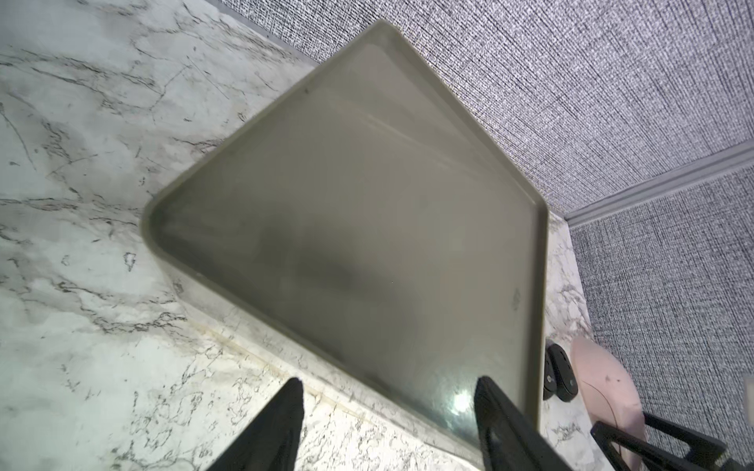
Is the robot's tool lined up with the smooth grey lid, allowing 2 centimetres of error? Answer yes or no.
No.
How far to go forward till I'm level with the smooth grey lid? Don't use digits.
Five centimetres.
